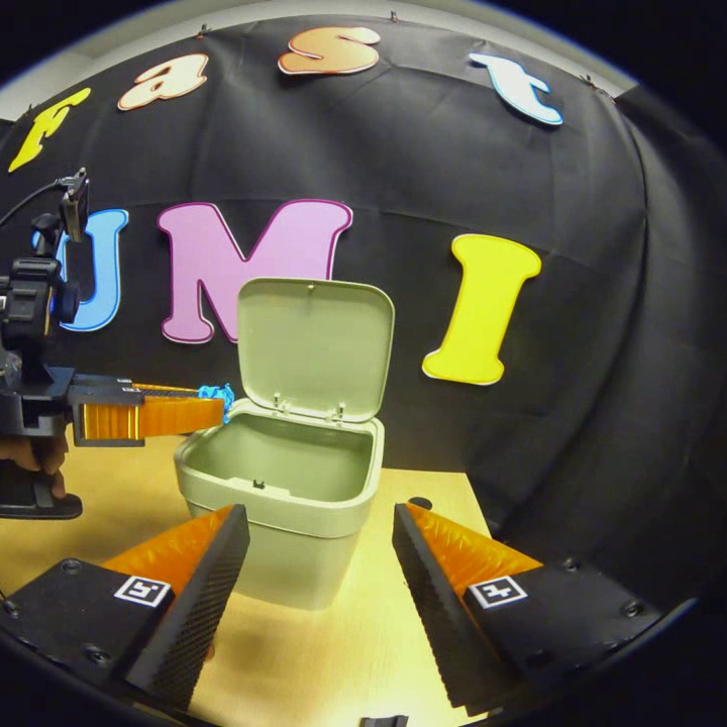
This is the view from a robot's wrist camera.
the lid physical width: 18.7 cm
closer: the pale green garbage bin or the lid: the lid
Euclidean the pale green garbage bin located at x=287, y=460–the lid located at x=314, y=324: 24.3 cm
